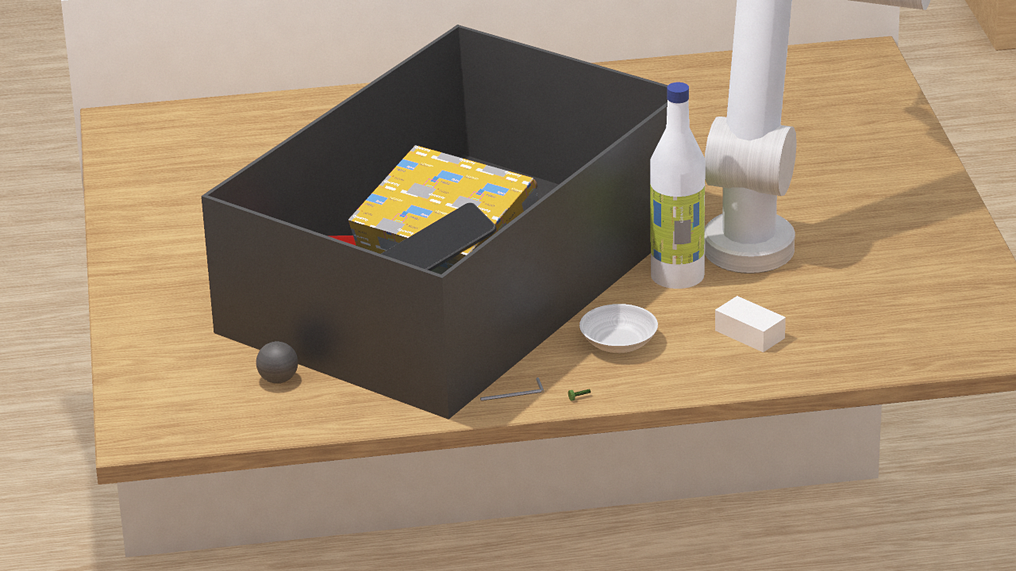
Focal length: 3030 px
From where the picture was taken, the spot at pixel <432, 309> is about 3.94 m away.
The bottle near <677, 199> lies at a distance from the hex key near <516, 393> of about 0.38 m.
The range from the camera to the ball near <277, 362> is 4.06 m.
Relative to the camera, the phone near <444, 238> sits at a depth of 4.07 m.
Measured from the camera, the bottle near <677, 199> is 4.20 m away.
The hex key near <516, 393> has a depth from the camera of 4.05 m.
The phone near <444, 238> and the ball near <277, 362> sit about 0.28 m from each other.
The spot at pixel <522, 134> is at a depth of 4.53 m.
